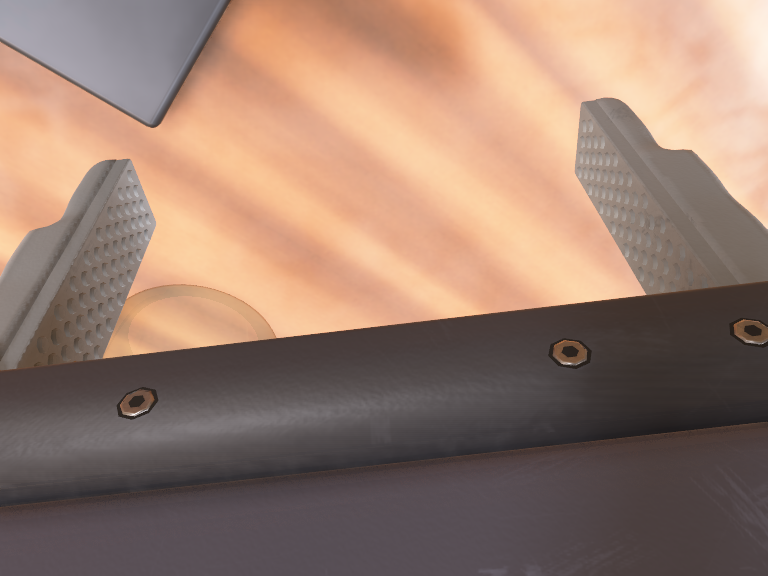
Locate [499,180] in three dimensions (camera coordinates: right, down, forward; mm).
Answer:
(38, -36, 210)

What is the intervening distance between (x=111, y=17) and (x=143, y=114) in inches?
1.05

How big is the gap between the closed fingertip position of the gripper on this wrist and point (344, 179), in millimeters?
47

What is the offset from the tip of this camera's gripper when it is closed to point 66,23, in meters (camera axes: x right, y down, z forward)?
(-0.076, -0.038, 0.004)

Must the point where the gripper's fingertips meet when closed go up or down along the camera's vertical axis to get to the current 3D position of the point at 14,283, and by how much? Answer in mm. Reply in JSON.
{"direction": "down", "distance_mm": 31}

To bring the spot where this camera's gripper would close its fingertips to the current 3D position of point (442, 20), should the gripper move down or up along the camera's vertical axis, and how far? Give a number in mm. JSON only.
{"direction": "up", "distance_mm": 44}

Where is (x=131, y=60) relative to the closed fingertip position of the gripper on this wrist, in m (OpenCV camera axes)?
(-0.062, -0.030, 0.010)

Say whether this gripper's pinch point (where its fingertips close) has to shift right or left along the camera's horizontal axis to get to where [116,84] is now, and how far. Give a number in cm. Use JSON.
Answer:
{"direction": "left", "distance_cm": 6.8}

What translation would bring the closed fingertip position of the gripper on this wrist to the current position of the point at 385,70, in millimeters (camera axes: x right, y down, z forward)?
(7, -32, 24)

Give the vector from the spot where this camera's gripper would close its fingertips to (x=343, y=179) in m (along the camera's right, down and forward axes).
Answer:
(-0.007, -0.004, 0.046)

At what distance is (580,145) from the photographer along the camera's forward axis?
155 millimetres

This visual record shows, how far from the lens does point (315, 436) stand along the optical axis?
67mm

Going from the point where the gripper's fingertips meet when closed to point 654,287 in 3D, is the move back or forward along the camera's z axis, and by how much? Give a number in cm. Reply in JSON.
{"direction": "back", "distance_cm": 3.9}

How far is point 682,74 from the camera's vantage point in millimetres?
190

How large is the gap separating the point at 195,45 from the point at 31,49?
0.142ft

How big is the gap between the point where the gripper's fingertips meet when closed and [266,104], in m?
0.047

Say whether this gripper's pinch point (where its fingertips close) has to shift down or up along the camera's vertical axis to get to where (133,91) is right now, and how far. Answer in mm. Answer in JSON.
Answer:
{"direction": "up", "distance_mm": 24}

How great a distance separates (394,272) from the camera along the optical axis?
233 millimetres

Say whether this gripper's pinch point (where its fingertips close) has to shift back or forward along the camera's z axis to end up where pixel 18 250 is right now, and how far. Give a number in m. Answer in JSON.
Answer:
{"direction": "back", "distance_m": 0.034}

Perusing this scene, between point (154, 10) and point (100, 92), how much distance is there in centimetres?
2.9
